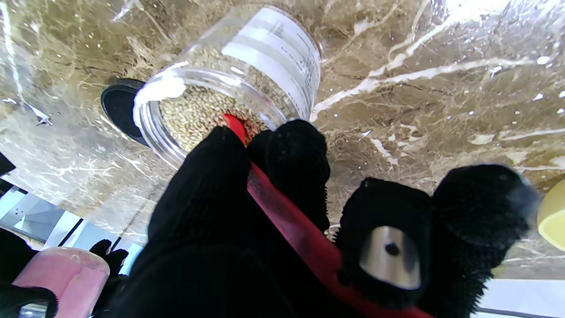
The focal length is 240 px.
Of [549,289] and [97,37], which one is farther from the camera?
[549,289]

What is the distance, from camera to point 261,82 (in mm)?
107

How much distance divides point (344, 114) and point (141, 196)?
0.39m

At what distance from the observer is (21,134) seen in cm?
35.1

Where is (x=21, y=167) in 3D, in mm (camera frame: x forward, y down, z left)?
(457, 9, 511)

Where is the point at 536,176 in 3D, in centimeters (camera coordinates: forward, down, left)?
(20.6, 1.2, -21.8)

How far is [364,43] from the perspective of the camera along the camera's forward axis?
0.15 meters

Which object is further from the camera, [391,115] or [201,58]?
[391,115]

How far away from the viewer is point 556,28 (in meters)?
0.12

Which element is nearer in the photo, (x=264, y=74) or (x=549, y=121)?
(x=264, y=74)

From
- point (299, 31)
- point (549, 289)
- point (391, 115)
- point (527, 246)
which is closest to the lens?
point (299, 31)

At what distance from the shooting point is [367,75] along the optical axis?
169mm

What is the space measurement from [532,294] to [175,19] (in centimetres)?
65.4

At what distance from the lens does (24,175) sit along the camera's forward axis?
1.604ft

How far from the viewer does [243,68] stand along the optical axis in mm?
106

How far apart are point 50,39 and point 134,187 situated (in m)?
0.25

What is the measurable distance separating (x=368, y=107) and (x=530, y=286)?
50.4 centimetres

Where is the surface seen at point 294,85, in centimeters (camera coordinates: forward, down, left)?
(12.0, -3.8, -0.4)

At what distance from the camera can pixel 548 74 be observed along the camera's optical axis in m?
0.14

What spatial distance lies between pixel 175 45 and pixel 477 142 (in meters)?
0.25

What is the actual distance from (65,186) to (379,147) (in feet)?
1.95

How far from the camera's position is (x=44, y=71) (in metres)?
0.24

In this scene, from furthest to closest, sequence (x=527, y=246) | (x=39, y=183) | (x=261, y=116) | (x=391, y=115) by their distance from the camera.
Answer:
(x=39, y=183)
(x=527, y=246)
(x=391, y=115)
(x=261, y=116)
